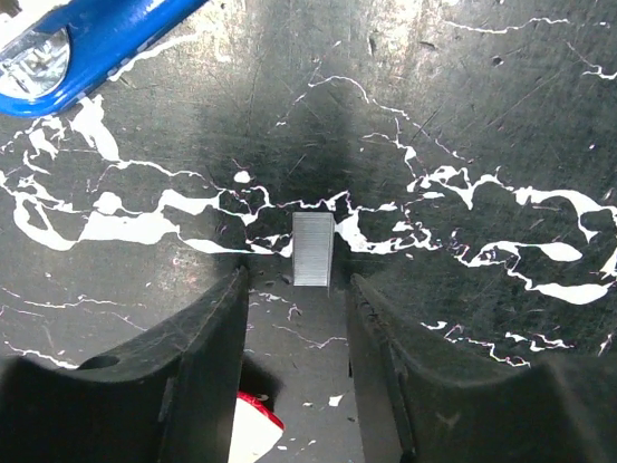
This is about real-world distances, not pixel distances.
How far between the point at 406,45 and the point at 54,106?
0.320ft

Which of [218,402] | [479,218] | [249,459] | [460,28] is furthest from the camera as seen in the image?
[249,459]

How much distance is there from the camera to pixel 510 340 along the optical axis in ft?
0.545

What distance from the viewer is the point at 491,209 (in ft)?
0.468

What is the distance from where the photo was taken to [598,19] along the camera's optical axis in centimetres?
11.9

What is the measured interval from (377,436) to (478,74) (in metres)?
0.100

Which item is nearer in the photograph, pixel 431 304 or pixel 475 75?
pixel 475 75

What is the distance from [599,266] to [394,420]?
12.7 centimetres

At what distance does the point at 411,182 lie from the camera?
0.137m

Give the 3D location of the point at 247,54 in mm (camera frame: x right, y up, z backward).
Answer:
(-17, 49, -119)

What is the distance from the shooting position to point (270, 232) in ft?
0.468

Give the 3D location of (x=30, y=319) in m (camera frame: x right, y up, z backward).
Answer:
(-0.099, -0.031, -0.153)

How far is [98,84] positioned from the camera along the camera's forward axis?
0.118 metres

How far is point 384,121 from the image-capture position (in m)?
0.129

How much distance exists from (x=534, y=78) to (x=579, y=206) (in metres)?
0.047

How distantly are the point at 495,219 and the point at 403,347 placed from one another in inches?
3.15

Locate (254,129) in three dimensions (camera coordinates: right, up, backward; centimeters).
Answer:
(-1.6, 3.0, -12.8)

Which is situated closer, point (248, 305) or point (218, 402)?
point (218, 402)

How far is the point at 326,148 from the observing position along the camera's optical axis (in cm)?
13.2

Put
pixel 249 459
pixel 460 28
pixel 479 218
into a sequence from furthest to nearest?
pixel 249 459, pixel 479 218, pixel 460 28

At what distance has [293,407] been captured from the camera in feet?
0.578

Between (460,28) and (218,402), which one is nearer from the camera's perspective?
(218,402)

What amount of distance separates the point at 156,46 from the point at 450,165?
0.092 metres
